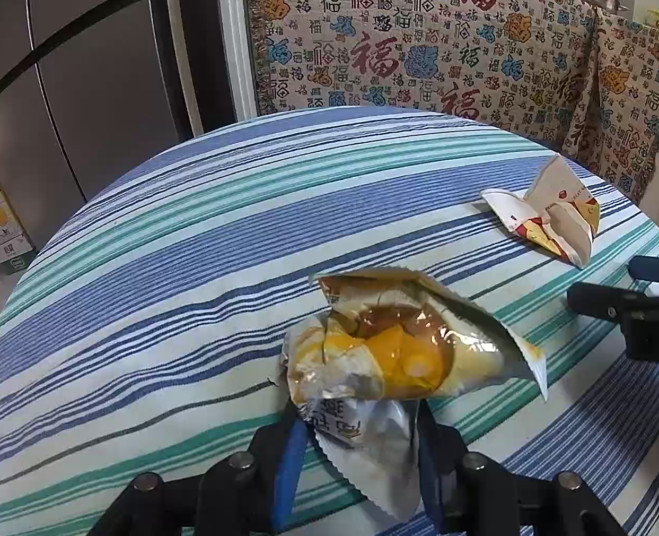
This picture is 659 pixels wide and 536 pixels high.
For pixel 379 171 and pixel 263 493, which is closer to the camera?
pixel 263 493

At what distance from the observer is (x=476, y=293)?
6.23 inches

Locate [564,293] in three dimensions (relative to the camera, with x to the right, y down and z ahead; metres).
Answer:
(0.138, 0.011, 0.155)

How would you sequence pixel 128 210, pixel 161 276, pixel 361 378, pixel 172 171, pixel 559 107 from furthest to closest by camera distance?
1. pixel 559 107
2. pixel 172 171
3. pixel 128 210
4. pixel 161 276
5. pixel 361 378

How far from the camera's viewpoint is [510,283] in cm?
16.3

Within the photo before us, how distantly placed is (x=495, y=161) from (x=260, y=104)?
2.206 ft

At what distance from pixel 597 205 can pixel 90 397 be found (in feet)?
1.075

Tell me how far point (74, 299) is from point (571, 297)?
31.5 cm

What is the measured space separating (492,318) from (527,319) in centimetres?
7.3

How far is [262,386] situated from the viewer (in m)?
0.127

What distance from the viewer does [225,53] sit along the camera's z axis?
61.5 cm

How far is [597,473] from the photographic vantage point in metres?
0.080

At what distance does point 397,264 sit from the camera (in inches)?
6.93

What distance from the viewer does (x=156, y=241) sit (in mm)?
208

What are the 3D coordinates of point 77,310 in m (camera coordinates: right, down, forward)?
(-0.168, 0.021, 0.166)

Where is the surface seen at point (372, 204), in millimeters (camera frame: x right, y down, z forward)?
(29, -45, 222)

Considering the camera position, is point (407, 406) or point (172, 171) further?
point (172, 171)

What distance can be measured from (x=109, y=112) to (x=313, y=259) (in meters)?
0.901

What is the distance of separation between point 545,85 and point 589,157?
0.270m

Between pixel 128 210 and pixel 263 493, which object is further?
pixel 128 210

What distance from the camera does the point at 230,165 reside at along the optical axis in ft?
0.929

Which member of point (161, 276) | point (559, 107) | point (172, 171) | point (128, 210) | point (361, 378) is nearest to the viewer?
point (361, 378)

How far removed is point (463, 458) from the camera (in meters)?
0.068
